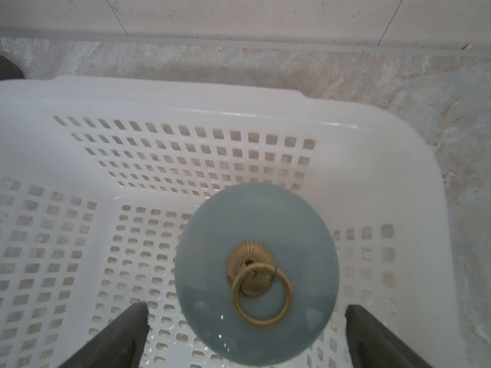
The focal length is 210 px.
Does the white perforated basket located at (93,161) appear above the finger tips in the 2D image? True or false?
True.
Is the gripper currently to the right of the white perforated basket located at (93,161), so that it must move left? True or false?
true
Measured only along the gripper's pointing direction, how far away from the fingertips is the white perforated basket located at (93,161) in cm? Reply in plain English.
Roughly 10.0 centimetres ahead of the tips.
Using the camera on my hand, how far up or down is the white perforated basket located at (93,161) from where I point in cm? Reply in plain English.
3.4 centimetres up.
